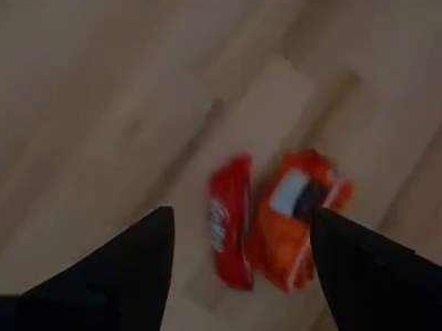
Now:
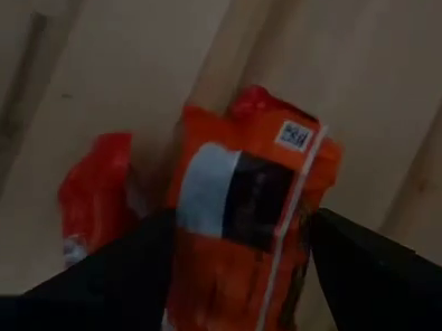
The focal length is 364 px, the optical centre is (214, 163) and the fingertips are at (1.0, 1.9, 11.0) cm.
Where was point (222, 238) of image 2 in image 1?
[290, 213]
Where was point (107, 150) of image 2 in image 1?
[239, 164]
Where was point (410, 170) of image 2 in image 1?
[386, 212]
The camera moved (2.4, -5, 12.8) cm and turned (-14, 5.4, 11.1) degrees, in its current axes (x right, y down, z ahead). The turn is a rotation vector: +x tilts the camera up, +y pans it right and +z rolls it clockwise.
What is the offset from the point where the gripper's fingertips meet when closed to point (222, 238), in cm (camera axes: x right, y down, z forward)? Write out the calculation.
Same point in image 1: (290, 213)
Lens distortion: small
Corrected for the turn = (290, 213) rotated by (14, -5.4, -11.1) degrees = (254, 112)
Shift in y = 112 - 238 = -126 px
Pixels from centre = 112 - 163 = -51 px
Depth = (focal length × move down - pixels from centre × move ahead) / shift = (364 × (-5) - (-51) × 12.8) / (-126) = (-1820 - (-652.8)) / (-126) = -1167.2 / (-126) = 9.3 cm
Right of the camera = (x - centre x) × depth / focal length = (222 - 214) × 9.3 / 364 = 0.2 cm
Down from the camera = (y - centre y) × depth / focal length = (238 - 163) × 9.3 / 364 = 1.9 cm
From the fingertips = (right, down, depth) - fingertips = (0.2, 1.9, 9.3) - (1.0, 1.9, 11.0) = (-0.8, 0.0, -1.7) cm
Between the fingers? yes
